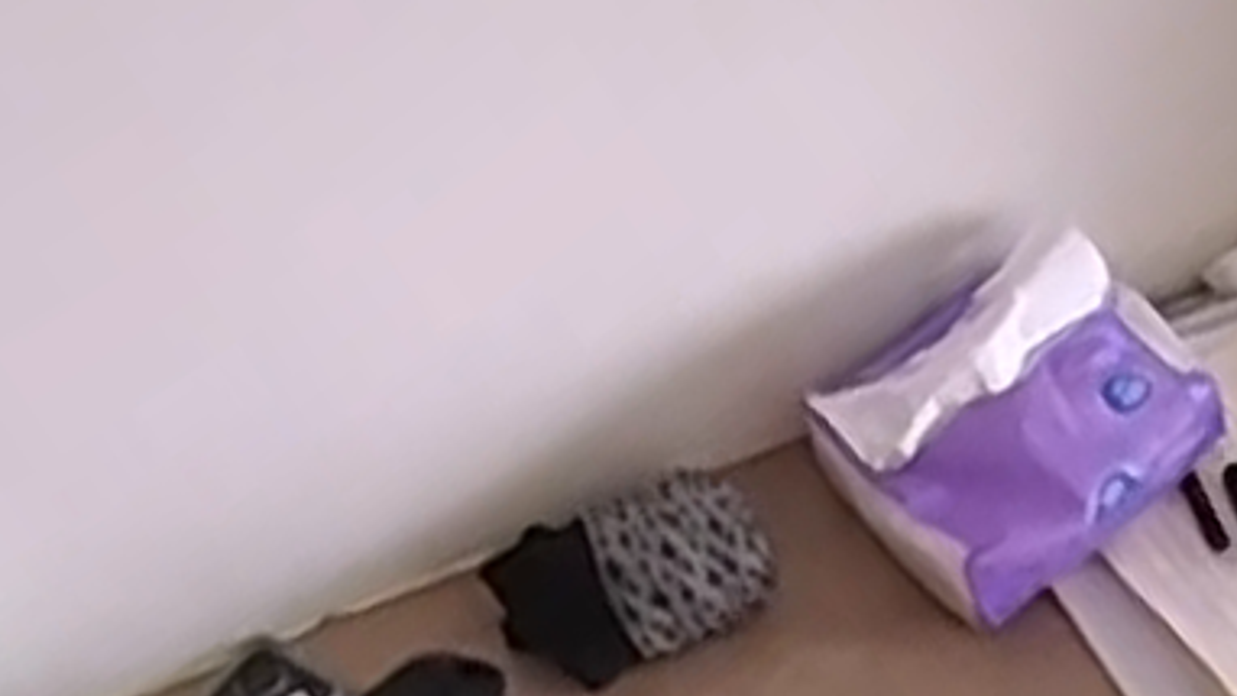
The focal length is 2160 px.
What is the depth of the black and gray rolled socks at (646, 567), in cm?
78.1
